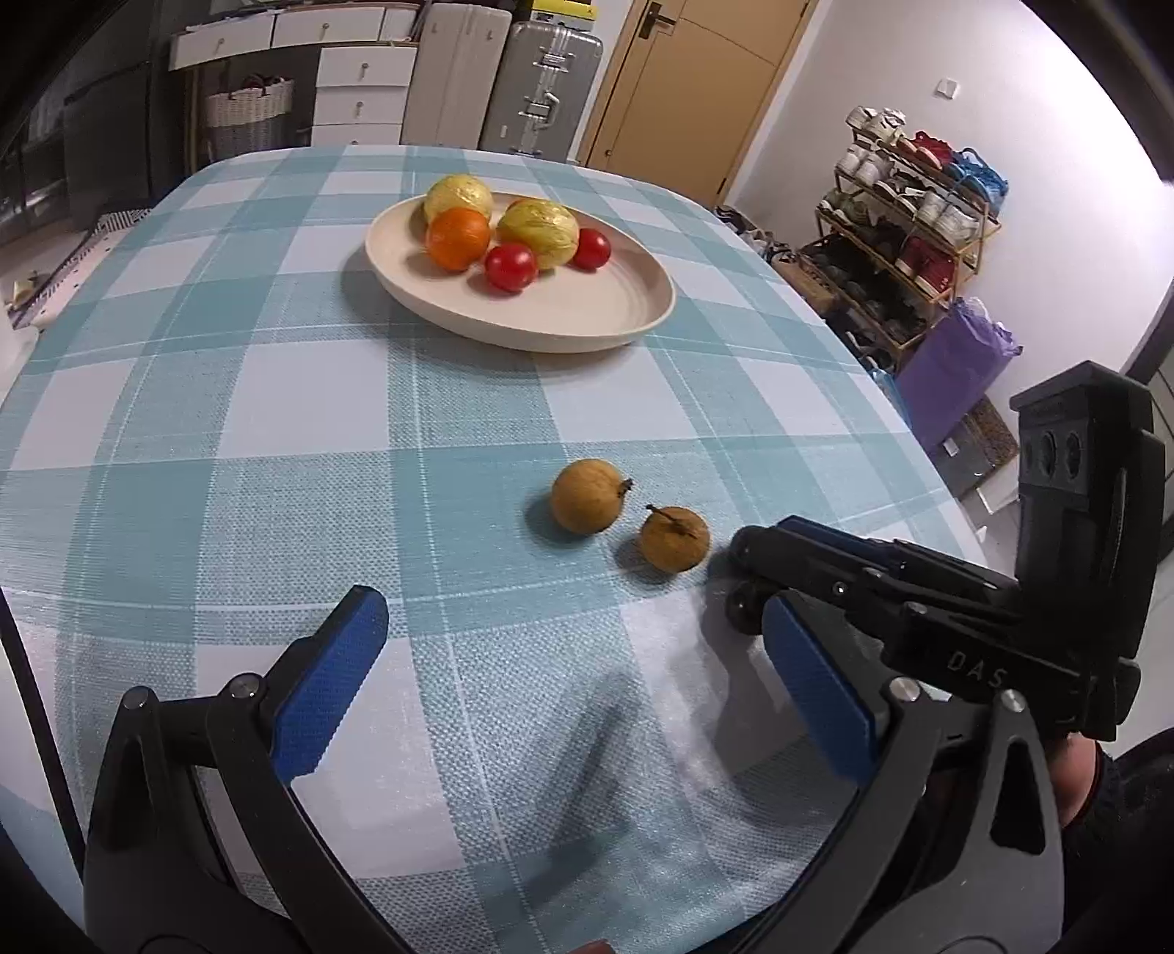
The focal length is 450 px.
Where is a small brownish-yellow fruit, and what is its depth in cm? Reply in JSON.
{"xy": [588, 492], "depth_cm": 15.7}
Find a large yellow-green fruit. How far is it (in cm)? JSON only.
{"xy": [544, 227], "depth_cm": 24.8}
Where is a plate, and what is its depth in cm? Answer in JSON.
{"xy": [572, 310], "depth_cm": 26.6}
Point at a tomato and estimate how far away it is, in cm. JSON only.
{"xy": [511, 266], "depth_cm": 23.9}
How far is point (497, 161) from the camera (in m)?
0.456
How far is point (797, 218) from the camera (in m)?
1.827
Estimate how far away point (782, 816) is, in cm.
11.6
